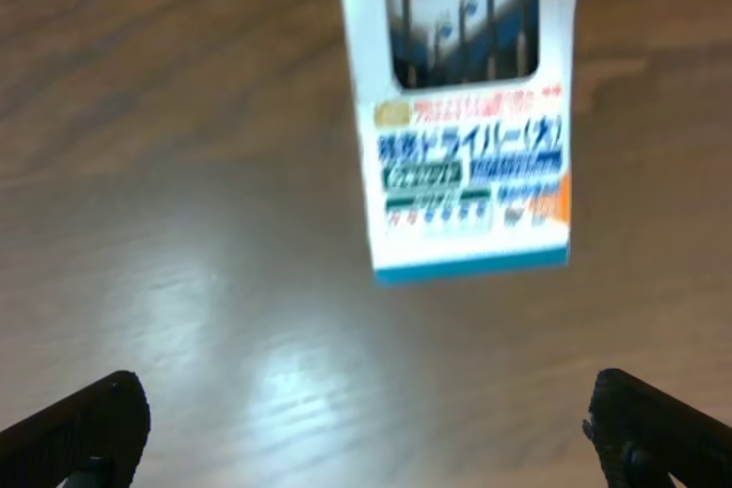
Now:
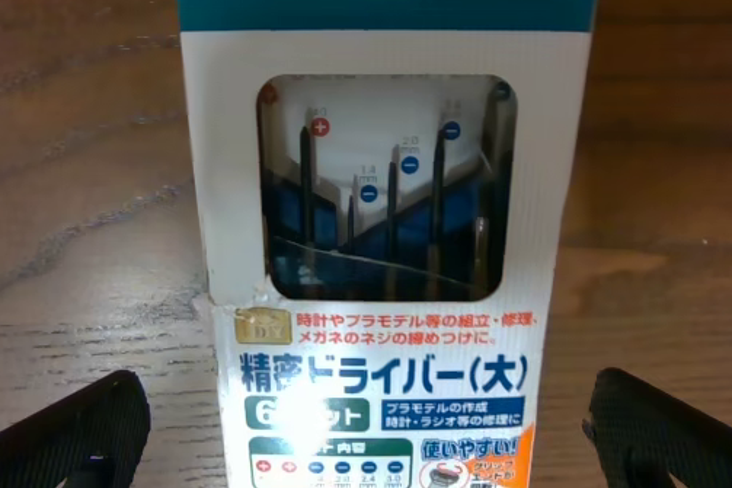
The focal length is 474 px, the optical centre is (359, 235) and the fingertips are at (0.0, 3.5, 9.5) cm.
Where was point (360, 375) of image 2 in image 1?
[454, 142]
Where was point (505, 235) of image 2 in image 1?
[539, 32]
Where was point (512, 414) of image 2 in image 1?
[554, 162]
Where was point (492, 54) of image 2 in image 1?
out of view
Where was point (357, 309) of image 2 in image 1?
[450, 95]
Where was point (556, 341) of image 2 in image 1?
[578, 129]
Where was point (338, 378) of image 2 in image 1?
[440, 146]
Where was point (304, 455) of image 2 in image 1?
[421, 208]
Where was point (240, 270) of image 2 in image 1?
[375, 77]
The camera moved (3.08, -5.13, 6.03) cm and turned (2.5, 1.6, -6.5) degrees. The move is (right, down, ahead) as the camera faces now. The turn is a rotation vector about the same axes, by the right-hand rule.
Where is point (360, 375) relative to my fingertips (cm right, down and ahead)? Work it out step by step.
In image 1: (454, 142)
Lens distortion: small
Without the rotation = (454, 142) rotated by (-2.5, -1.6, 6.5) degrees = (448, 174)
Shift in y = 174 − 375 = -201 px
Pixels from centre = 174 − 235 = -61 px
Depth = (focal length × move down − pixels from centre × move ahead) ÷ shift = (474 × (-5.13) − (-61) × 6.03) ÷ (-201) = (-2431.62 − (-367.83)) ÷ (-201) = -2063.79 ÷ (-201) = 10.3 cm
Right of the camera = (x − centre x) × depth ÷ focal length = (360 − 359) × 10.3 ÷ 474 = 0.0 cm
Down from the camera = (y − centre y) × depth ÷ focal length = (375 − 235) × 10.3 ÷ 474 = 3.0 cm
From the fingertips = (right, down, depth) − fingertips = (0.0, 3.0, 10.3) − (0.0, 3.5, 9.5) = (0.0, -0.5, 0.8) cm
If I closed now, would that point be between the fingertips? maybe
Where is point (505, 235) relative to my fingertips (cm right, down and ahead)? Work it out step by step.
In image 1: (539, 32)
Lens distortion: small
Without the rotation = (539, 32) rotated by (-2.5, -1.6, 6.5) degrees = (541, 78)
Shift in y = 78 − 235 = -157 px
Pixels from centre = 78 − 235 = -157 px
Depth = (focal length × move down − pixels from centre × move ahead) ÷ shift = (474 × (-5.13) − (-157) × 6.03) ÷ (-157) = (-2431.62 − (-946.71)) ÷ (-157) = -1484.91 ÷ (-157) = 9.5 cm
Right of the camera = (x − centre x) × depth ÷ focal length = (505 − 359) × 9.5 ÷ 474 = 2.9 cm
Down from the camera = (y − centre y) × depth ÷ focal length = (235 − 235) × 9.5 ÷ 474 = 0.0 cm
From the fingertips = (right, down, depth) − fingertips = (2.9, 0.0, 9.5) − (0.0, 3.5, 9.5) = (2.9, -3.5, 0.0) cm
If I closed now, would that point be between the fingertips? no
